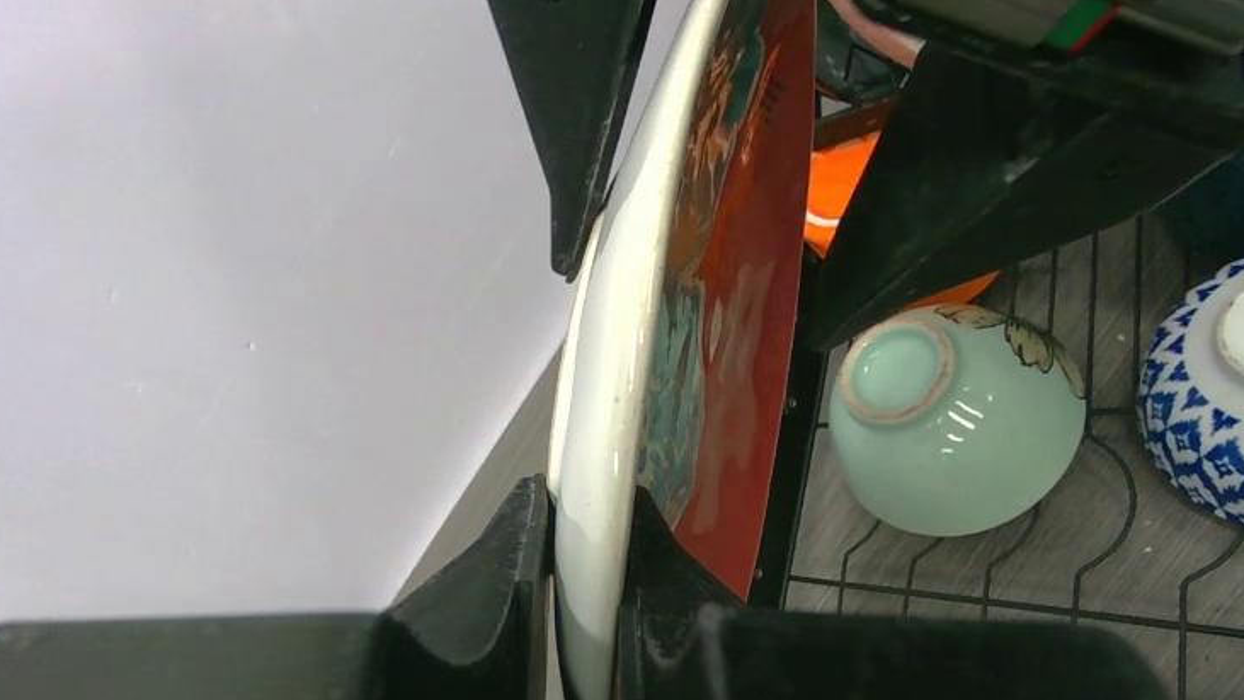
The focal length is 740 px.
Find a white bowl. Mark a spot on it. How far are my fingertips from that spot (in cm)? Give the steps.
Where the fingertips would meet: pixel (574, 498), depth ≈ 14.9 cm
White bowl: pixel (1224, 395), depth ≈ 25.2 cm
Ahead = object depth − fingertip depth = 25.2 − 14.9 = 10.3 cm
Right of the fingertips ≈ 22.3 cm
Down from the fingertips ≈ -2.2 cm
Straight-line distance = √(ahead² + right² + down²) = √(10.3² + 22.3² + (-2.2)²) = 24.7 cm
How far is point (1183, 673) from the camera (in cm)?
26.9
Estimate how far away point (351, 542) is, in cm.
70.9
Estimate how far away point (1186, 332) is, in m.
0.270
